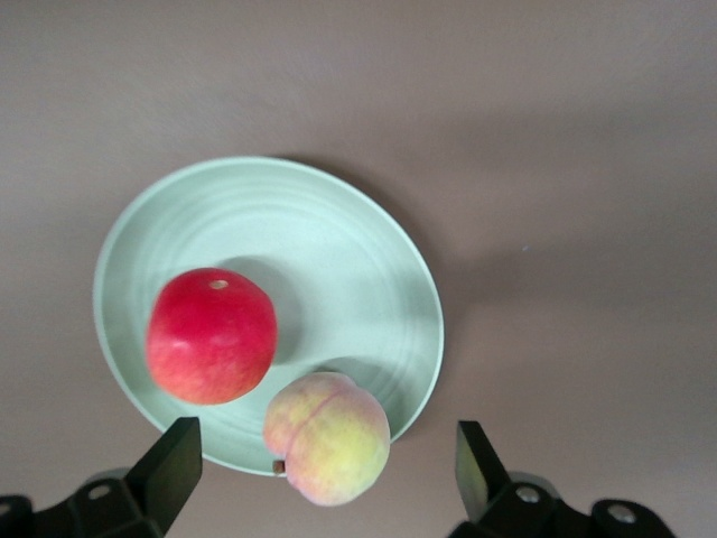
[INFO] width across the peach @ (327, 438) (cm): 6.5
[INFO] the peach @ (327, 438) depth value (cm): 23.8
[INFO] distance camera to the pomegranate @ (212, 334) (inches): 9.1
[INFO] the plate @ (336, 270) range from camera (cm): 28.6
